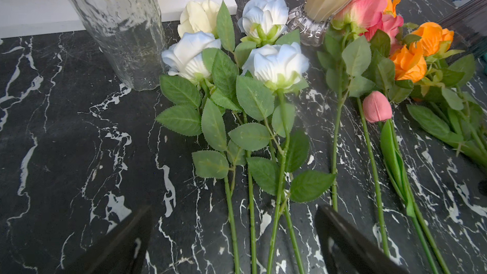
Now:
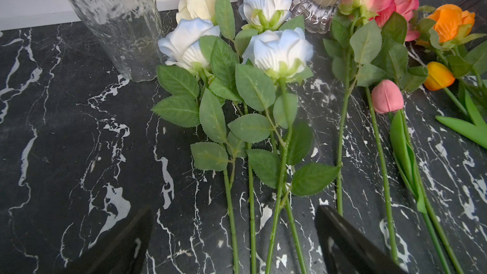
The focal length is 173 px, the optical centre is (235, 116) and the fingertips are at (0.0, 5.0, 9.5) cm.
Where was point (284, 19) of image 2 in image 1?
[280, 33]
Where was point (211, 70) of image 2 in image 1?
[213, 80]
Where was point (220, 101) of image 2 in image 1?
[221, 111]
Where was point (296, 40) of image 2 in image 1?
[293, 54]
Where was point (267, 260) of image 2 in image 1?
[268, 266]
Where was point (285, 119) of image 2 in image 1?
[283, 128]
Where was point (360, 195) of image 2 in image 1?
[354, 200]
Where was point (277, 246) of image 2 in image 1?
[277, 252]
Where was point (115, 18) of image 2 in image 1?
[122, 31]
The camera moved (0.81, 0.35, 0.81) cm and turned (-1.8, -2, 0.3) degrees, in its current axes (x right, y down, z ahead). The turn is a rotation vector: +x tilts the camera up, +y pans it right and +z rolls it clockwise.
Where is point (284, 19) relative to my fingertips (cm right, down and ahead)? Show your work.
Same point in image 1: (280, 33)
Lens distortion: small
Without the rotation = (280, 33) rotated by (1.8, 2, -0.3) degrees = (287, 25)
Parallax in y = 25 - 19 = 6 px, too small to triangulate
Depth ≈ 26.8 cm
Right of the camera ≈ 7.5 cm
Down from the camera ≈ -14.1 cm
Offset = (right, down, depth) - fingertips = (7.5, -14.1, 26.8) - (0.0, 5.0, 9.5) = (7.5, -19.1, 17.3) cm
Is that point where the fingertips would close? no
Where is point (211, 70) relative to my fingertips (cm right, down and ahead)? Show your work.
Same point in image 1: (213, 80)
Lens distortion: small
Without the rotation = (213, 80) rotated by (1.8, 2, -0.3) degrees = (219, 75)
Parallax in x = 219 - 211 = 8 px, too small to triangulate
Depth ≈ 21.6 cm
Right of the camera ≈ -2.9 cm
Down from the camera ≈ -5.4 cm
Offset = (right, down, depth) - fingertips = (-2.9, -5.4, 21.6) - (0.0, 5.0, 9.5) = (-2.9, -10.4, 12.1) cm
Is that point where the fingertips would close? no
